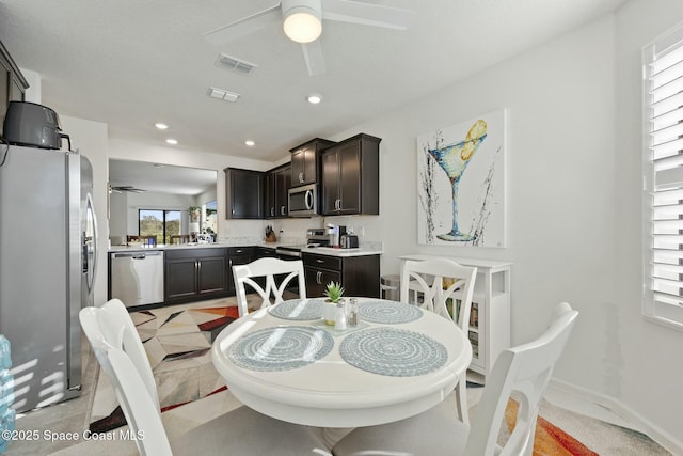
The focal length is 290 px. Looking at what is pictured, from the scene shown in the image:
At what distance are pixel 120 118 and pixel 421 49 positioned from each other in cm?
349

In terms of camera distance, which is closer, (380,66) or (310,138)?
(380,66)

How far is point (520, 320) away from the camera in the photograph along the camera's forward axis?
7.41 feet

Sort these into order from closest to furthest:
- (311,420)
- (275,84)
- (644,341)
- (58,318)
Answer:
(311,420) < (644,341) < (58,318) < (275,84)

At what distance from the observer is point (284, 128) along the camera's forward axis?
3.91 meters

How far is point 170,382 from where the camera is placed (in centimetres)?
219

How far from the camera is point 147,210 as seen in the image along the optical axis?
668 cm

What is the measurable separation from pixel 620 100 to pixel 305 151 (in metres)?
3.28

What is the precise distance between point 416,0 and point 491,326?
2221 millimetres

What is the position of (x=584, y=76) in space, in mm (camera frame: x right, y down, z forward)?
(1637, -1022, 1943)

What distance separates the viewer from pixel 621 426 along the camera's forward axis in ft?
5.42

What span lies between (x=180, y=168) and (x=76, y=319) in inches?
143

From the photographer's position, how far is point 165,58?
2.28 metres

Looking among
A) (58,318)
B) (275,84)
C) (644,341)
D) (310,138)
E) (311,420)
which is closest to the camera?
(311,420)

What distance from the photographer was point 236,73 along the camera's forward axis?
252cm

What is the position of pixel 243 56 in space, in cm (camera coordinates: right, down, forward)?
(-77, -135, 227)

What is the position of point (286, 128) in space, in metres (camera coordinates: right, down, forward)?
(-0.75, -1.35, 3.91)

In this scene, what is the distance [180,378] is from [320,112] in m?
2.95

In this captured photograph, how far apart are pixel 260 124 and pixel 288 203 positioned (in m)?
1.35

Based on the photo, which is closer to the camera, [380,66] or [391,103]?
[380,66]

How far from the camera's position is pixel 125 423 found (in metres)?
1.81

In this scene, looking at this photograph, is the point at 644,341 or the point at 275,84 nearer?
the point at 644,341

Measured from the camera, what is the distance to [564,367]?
205 cm
